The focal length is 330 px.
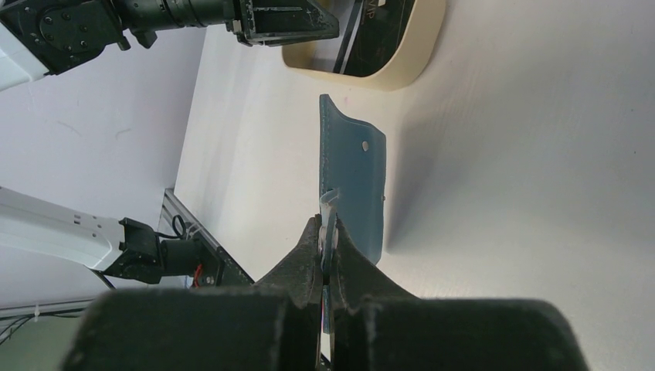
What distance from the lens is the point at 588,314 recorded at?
0.18m

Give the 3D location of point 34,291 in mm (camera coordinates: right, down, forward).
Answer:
(-647, 230, 720)

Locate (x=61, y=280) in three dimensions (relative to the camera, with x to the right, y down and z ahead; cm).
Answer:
(-60.8, 21.3, 74.5)

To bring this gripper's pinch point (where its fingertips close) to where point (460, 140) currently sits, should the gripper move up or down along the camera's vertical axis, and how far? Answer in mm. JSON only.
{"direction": "up", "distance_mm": 51}

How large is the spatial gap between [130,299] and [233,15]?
0.31 m

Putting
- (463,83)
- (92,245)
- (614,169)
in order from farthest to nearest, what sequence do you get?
(92,245) > (463,83) > (614,169)

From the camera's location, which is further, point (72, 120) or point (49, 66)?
point (72, 120)

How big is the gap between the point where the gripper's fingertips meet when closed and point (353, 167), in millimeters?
39

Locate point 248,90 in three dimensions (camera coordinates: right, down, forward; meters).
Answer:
(-0.133, -0.155, 0.538)

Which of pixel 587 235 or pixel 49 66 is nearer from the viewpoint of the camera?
pixel 587 235

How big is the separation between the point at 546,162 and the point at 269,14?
0.25 m

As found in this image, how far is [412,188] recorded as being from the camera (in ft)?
0.92

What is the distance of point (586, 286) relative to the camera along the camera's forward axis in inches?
7.23

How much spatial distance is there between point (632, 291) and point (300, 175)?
1.020ft

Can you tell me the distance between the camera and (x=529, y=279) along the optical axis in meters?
0.20

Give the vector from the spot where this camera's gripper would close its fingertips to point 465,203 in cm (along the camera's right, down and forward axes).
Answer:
(10.0, -0.4, 9.3)

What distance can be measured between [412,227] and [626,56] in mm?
169

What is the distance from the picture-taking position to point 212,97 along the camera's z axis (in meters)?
0.66

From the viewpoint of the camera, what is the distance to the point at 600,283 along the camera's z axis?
0.18 meters

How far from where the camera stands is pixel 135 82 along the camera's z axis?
730 mm

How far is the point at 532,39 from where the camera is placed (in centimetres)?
21.9

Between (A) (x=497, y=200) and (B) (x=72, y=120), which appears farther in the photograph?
(B) (x=72, y=120)

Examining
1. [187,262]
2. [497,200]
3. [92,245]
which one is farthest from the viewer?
[187,262]

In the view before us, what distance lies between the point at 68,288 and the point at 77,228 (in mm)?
455

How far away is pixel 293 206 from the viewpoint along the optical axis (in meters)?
0.41

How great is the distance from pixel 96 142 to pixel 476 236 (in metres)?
0.79

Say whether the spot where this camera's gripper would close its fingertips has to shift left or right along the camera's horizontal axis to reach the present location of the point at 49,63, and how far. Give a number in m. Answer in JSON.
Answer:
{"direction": "left", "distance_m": 0.244}
